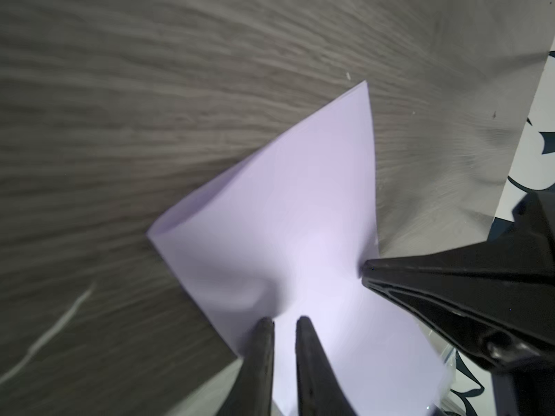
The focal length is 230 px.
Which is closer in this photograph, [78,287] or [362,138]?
[78,287]

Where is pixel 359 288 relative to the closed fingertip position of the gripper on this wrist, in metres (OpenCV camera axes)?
(0.048, -0.003, 0.045)

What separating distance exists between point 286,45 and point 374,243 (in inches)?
4.44

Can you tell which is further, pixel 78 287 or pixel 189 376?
pixel 189 376

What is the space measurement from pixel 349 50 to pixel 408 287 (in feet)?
0.339

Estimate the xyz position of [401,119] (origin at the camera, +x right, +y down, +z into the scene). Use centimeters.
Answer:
(6.7, -4.5, 12.4)

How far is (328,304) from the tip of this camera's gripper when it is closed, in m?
0.036

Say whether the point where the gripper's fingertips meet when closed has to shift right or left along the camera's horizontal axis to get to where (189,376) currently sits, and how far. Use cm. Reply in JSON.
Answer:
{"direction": "left", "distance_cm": 3.1}

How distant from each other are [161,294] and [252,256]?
29mm

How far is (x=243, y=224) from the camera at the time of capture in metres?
0.077

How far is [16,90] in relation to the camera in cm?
4.0

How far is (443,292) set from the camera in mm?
106

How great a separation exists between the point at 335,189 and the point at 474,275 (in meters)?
0.070

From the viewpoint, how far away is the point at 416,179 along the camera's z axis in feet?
0.527

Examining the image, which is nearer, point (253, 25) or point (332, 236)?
point (253, 25)

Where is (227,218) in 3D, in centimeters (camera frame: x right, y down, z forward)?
(-1.5, 0.3, 7.2)

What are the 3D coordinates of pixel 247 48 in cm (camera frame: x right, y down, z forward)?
(-0.8, -4.0, 6.1)

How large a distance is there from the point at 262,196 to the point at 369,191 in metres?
0.070

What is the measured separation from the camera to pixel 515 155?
19.45 inches

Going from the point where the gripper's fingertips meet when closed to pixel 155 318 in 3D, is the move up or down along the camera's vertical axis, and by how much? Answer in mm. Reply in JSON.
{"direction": "up", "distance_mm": 18}

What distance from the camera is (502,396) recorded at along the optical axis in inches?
4.68

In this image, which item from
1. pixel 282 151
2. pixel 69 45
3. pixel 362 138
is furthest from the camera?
pixel 362 138

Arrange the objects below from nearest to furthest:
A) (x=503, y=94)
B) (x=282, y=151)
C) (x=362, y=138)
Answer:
(x=282, y=151) < (x=362, y=138) < (x=503, y=94)

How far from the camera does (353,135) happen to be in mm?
100

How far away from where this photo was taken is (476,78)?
185 millimetres

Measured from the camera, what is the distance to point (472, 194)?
29.9 cm

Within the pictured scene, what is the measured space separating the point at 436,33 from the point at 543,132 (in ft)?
1.876
